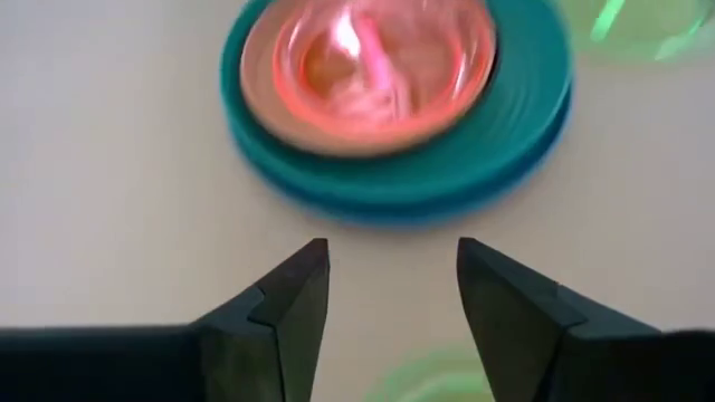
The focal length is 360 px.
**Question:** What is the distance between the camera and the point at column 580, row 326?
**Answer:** Around 5.8 cm.

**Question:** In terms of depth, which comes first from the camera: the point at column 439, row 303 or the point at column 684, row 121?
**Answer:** The point at column 439, row 303.

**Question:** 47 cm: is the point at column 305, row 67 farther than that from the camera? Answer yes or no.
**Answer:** No.

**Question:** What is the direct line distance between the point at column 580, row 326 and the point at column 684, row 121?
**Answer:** Around 30.1 cm.

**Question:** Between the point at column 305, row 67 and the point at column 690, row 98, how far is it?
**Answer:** Around 29.3 cm.

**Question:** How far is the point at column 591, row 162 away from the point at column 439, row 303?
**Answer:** Around 15.1 cm.

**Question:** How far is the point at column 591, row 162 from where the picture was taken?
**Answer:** Around 25.6 cm.

